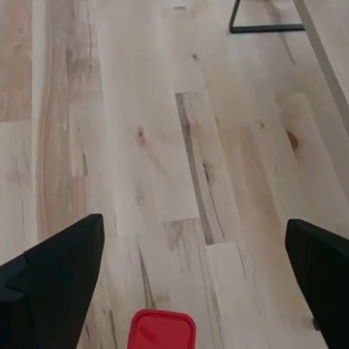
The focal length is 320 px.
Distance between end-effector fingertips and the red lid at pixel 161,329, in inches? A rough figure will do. 6
